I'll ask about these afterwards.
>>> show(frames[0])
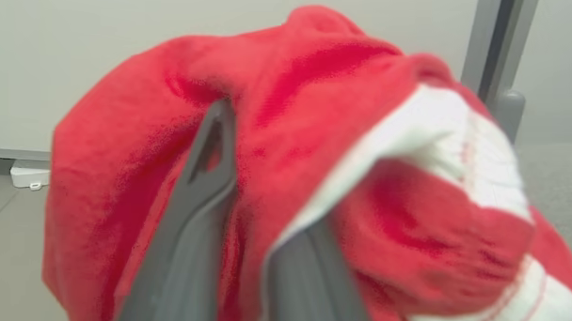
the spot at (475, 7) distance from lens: 61.8 centimetres.
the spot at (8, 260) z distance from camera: 73.2 centimetres.
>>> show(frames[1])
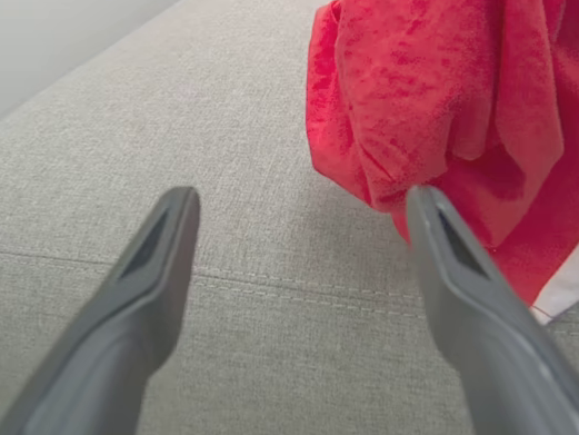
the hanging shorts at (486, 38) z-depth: 15.6 centimetres.
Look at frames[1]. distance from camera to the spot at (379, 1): 17.3 centimetres.
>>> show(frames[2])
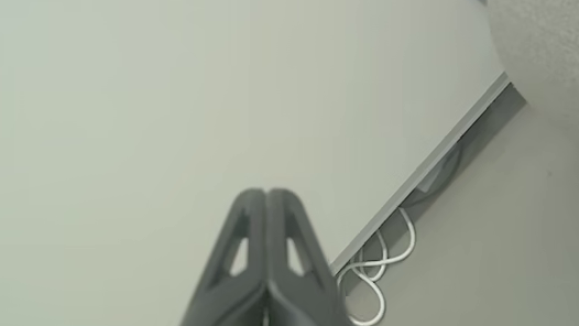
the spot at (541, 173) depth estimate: 76.1 centimetres.
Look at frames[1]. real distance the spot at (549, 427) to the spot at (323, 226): 23.2 centimetres.
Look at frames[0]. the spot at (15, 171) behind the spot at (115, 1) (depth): 22.2 centimetres.
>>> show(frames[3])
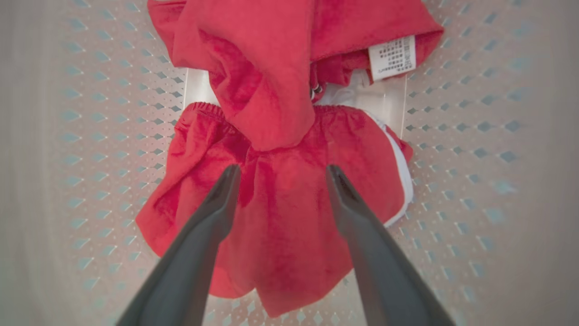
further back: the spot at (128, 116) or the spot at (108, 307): The spot at (128, 116).
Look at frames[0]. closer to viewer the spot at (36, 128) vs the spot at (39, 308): The spot at (39, 308).
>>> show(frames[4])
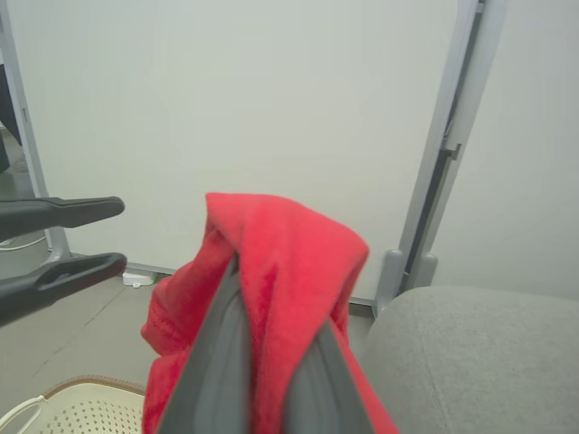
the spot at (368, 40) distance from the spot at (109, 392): 77.1 centimetres.
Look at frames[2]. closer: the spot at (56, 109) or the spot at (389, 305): The spot at (56, 109).
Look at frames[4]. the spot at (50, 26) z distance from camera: 61.4 centimetres.
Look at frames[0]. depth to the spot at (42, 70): 71.6 centimetres.
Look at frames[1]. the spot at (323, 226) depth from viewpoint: 29.3 centimetres.
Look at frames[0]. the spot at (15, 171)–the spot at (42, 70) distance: 25.1 centimetres.
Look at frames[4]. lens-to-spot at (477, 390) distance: 28.6 centimetres.
